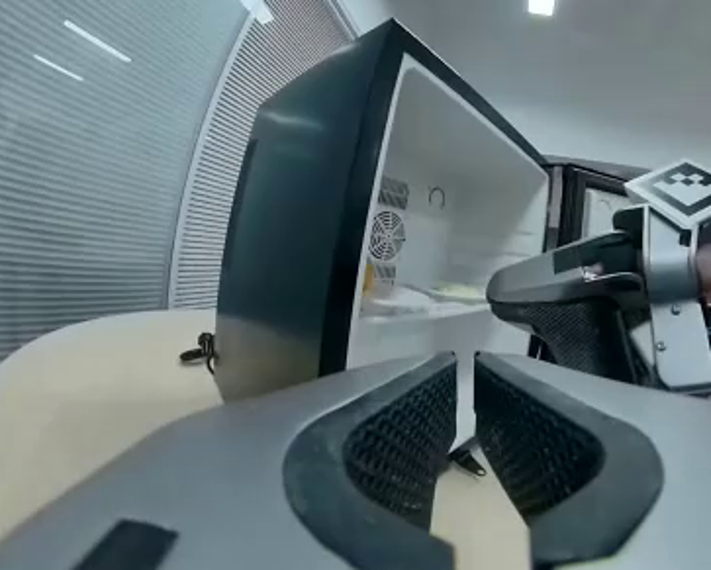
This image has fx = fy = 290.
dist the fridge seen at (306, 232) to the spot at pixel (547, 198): 400 mm
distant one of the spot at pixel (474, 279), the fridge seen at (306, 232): the spot at pixel (474, 279)
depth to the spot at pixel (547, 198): 406 mm
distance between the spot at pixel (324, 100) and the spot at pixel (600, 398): 287 mm
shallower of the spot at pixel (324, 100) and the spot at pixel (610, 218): the spot at pixel (324, 100)
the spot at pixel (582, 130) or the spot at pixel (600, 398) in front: the spot at pixel (600, 398)
